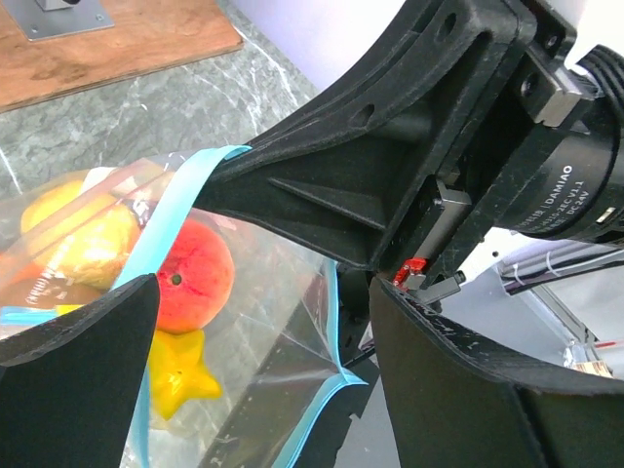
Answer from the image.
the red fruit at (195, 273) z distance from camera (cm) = 27
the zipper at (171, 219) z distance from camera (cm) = 15
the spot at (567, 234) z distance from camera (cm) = 16
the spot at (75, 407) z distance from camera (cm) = 9
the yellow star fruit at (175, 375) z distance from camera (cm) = 25
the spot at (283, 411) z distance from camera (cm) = 42
